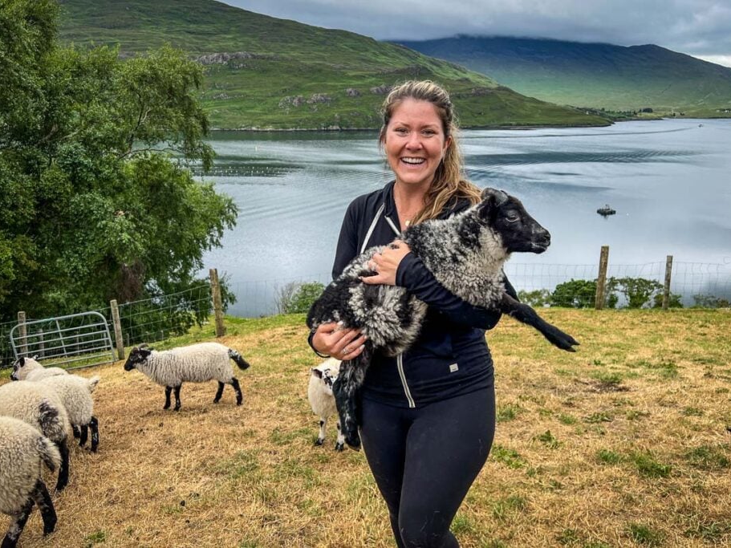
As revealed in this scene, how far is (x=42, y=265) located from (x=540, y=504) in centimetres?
2231

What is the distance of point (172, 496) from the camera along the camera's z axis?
685 cm

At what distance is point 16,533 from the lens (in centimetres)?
584

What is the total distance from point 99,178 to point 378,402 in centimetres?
2367

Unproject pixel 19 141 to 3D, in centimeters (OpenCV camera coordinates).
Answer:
(-1412, -541, 2291)

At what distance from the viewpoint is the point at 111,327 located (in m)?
24.9

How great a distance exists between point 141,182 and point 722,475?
88.5ft

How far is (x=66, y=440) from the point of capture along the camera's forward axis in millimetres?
7460

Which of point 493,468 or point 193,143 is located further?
point 193,143

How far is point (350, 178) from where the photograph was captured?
7378 cm

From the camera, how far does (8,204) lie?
20.2 metres

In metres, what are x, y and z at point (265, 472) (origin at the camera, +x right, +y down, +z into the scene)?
(-1.31, 2.61, 7.24)

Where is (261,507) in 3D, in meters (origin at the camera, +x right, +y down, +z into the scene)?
(-1.20, 2.69, 6.37)

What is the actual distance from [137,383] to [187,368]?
332 centimetres

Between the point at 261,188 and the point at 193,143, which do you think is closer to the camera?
the point at 193,143

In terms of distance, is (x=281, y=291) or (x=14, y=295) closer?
(x=14, y=295)

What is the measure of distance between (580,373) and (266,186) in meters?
61.7

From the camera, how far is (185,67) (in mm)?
30484

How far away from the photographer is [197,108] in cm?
3144

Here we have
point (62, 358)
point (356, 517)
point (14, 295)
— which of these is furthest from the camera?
point (14, 295)

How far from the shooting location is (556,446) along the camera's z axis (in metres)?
7.55

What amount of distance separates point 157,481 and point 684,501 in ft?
20.8

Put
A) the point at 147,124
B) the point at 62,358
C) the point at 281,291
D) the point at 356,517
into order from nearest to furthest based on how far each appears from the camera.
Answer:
the point at 356,517 < the point at 62,358 < the point at 147,124 < the point at 281,291
